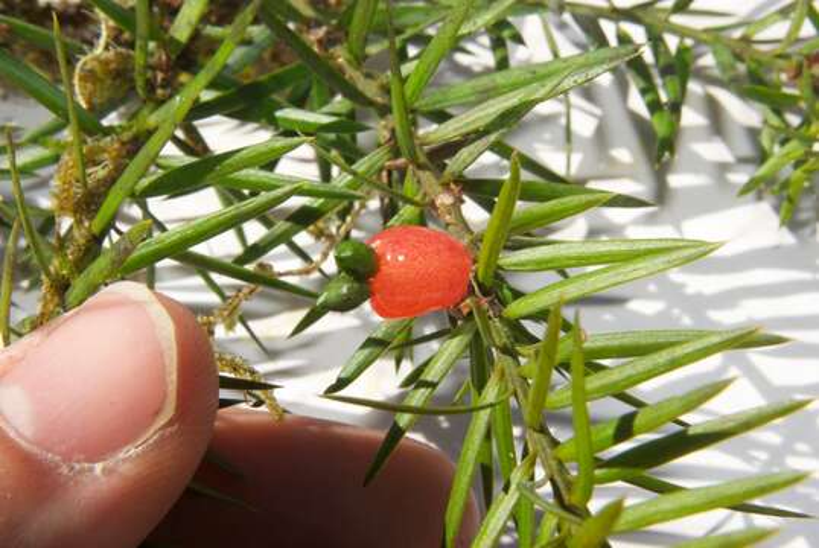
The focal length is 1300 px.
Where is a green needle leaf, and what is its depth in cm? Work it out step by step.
Location: (641, 344)
Edges: (522, 350), (784, 338)
Size in the image = √((784 − 522)² + (350 − 338)²) = 262 px
Physical size ≈ 2.4 cm
Distance = focal length × physical size ÷ size in the image = 1300 × 2.4 ÷ 262 = 11.9 cm
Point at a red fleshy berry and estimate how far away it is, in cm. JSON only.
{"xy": [417, 271], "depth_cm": 11.5}
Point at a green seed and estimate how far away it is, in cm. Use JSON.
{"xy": [343, 294], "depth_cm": 11.5}
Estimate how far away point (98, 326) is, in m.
0.132
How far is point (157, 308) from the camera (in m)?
0.135
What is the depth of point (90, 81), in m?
0.153
